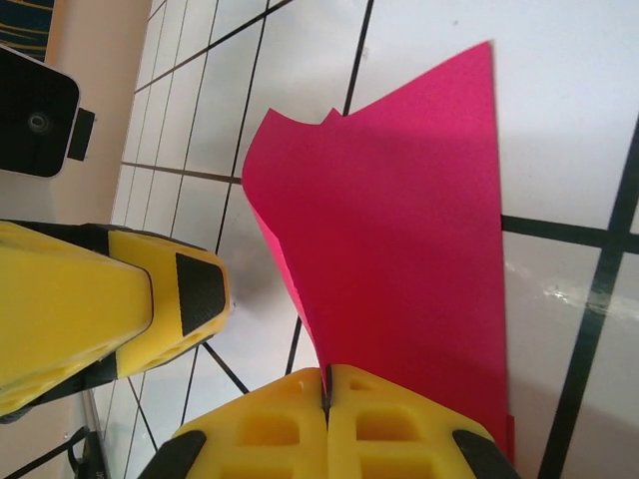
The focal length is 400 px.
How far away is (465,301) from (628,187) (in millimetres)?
43

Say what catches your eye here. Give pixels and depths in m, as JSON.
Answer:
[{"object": "paper", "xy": [399, 250], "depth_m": 0.120}]

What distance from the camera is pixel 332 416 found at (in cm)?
6.7

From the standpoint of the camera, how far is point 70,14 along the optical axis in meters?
0.54

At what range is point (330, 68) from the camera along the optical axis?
16.9cm

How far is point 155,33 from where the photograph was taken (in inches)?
19.51

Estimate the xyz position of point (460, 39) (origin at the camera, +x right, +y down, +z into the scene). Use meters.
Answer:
(0.042, -0.061, 0.117)

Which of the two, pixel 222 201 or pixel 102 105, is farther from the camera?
pixel 102 105

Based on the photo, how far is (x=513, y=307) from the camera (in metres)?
0.09

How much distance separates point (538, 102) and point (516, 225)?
3.0cm

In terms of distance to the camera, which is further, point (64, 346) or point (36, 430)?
point (36, 430)

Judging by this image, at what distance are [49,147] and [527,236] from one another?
17.2 cm

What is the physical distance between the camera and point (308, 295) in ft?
0.44

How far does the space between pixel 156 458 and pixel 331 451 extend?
2.6 cm

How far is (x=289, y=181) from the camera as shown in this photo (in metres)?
0.17

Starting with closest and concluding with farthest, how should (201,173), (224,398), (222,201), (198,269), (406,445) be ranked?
1. (406,445)
2. (198,269)
3. (224,398)
4. (222,201)
5. (201,173)

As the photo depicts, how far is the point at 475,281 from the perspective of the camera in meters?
0.10

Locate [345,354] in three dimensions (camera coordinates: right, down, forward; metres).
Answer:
(0.009, 0.035, 0.125)
